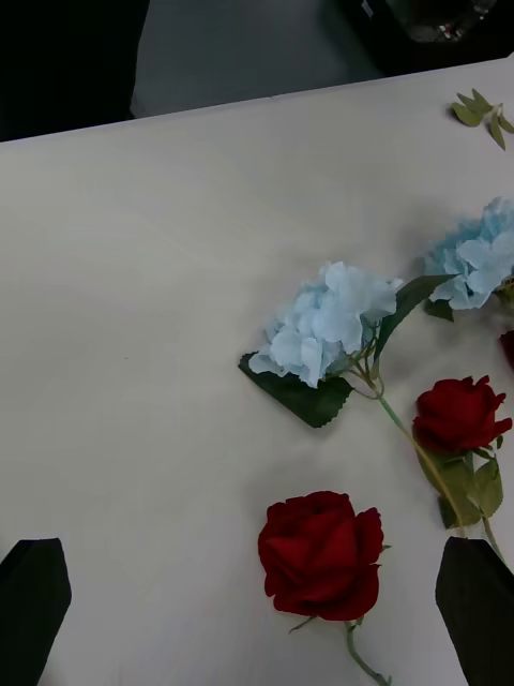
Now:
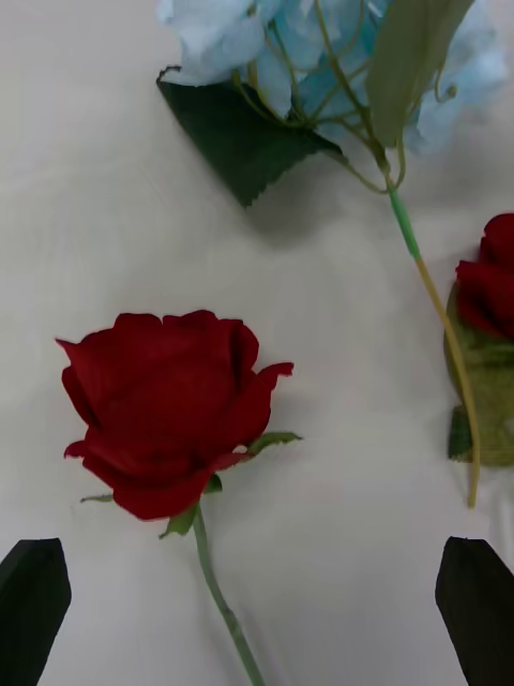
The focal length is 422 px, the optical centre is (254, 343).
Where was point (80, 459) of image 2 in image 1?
[264, 608]
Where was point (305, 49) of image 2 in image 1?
[336, 355]
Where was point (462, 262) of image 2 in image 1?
[416, 417]
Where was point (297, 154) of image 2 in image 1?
[339, 398]
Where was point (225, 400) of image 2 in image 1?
[358, 538]
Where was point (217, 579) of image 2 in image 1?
[360, 657]
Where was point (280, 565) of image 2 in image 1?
[388, 632]
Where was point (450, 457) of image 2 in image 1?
[447, 527]
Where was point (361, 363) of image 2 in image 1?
[385, 489]
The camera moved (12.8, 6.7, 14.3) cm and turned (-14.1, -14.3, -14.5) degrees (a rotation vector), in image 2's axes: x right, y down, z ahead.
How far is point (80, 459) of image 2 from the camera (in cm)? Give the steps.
Match in image 1: (264, 608)
Lens distortion: small
With the camera's turn undone = (264, 608) rotated by (14.1, 14.3, 14.5) degrees = (315, 492)
Disparity in x = 315 − 80 = 235 px
Pixels from centre = 315 − 254 = 61 px
Depth = (focal length × move right − pixels from centre × move ahead) / disparity = (422 × 12.8 − 61 × 14.3) / 235 = (5401.6 − 872.3) / 235 = 4529.3 / 235 = 19.3 cm
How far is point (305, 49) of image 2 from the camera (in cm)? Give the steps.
Match in image 1: (336, 355)
Lens distortion: small
With the camera's turn undone = (336, 355) rotated by (14.1, 14.3, 14.5) degrees = (463, 284)
Disparity in y = 284 − 49 = 235 px
Pixels from centre = 284 − 343 = -59 px
Depth = (focal length × move down − pixels from centre × move ahead) / disparity = (422 × 6.7 − (-59) × 14.3) / 235 = (2827.4 − (-843.7)) / 235 = 3671.1 / 235 = 15.6 cm
